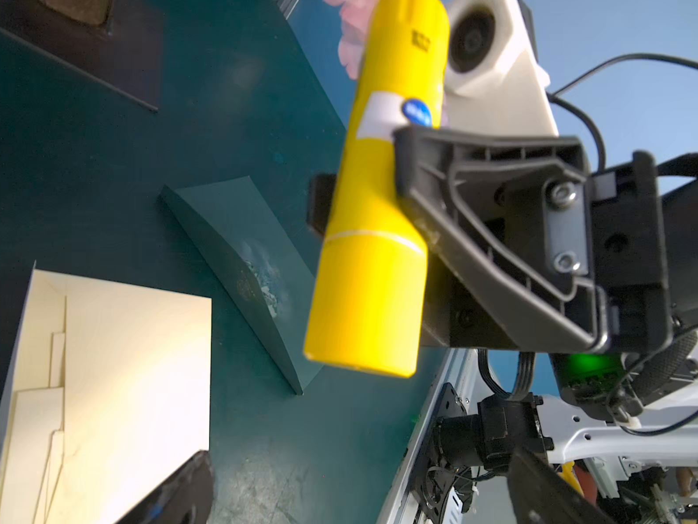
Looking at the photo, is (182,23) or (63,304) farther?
(182,23)

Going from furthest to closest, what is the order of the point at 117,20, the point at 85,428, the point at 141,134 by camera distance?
the point at 117,20 > the point at 141,134 > the point at 85,428

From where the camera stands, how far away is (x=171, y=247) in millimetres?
262

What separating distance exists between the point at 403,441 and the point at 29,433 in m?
0.34

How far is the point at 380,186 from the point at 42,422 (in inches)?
9.05

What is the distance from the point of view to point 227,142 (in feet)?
1.15

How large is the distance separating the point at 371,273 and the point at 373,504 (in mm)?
336

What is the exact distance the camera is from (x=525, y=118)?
4.79 inches

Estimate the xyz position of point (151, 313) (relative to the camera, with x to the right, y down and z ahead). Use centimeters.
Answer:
(-14.9, 3.8, 23.0)

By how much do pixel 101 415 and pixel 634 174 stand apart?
296 mm

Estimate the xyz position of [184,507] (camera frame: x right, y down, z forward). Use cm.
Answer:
(-4.2, 5.9, 7.4)

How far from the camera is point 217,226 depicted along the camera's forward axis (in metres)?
0.30

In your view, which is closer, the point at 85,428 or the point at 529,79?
the point at 529,79

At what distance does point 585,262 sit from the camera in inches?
3.53

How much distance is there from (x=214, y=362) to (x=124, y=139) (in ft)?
0.64

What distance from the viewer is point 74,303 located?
7.92 inches

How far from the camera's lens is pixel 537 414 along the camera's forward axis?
13.44 inches

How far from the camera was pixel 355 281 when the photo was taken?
2.65 inches

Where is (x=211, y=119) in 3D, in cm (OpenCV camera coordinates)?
(-15.3, -14.8, 34.9)

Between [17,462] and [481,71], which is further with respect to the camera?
[17,462]

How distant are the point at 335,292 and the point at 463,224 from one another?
37mm

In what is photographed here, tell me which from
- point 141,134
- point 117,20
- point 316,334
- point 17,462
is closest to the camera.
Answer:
point 316,334

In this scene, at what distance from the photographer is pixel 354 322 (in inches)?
2.57
